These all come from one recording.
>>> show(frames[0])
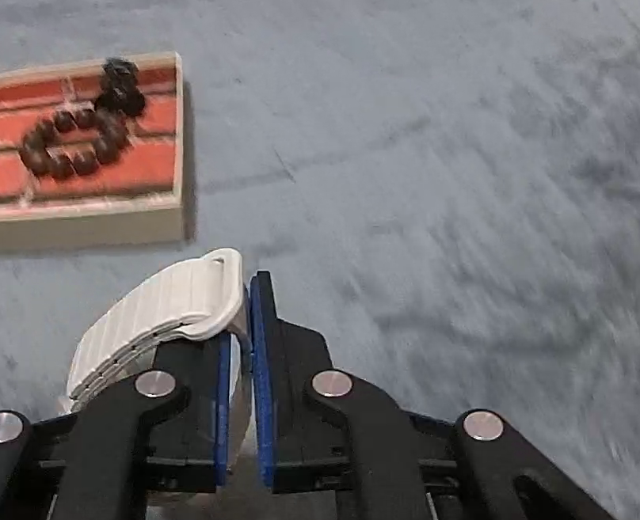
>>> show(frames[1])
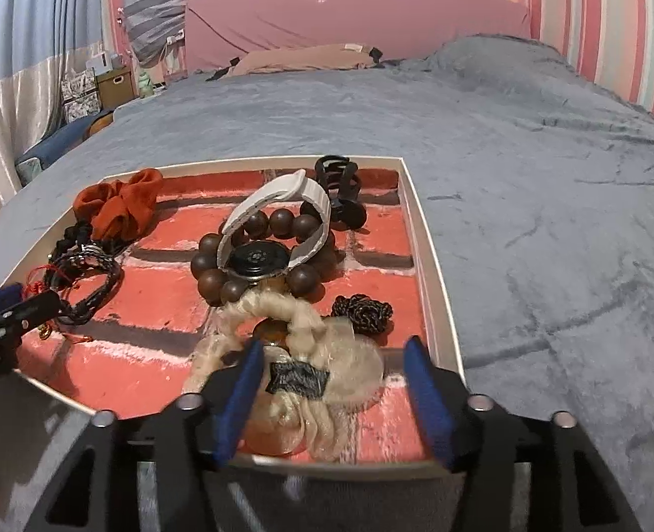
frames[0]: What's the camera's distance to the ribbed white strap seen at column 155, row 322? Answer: 98mm
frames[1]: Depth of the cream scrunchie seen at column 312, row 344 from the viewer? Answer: 129mm
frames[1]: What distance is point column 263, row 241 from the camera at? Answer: 195mm
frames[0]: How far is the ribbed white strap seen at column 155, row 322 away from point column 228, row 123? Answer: 338mm
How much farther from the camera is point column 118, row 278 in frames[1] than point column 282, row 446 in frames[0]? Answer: 121mm
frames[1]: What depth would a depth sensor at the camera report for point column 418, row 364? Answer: 96mm
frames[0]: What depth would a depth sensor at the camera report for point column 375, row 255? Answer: 294mm
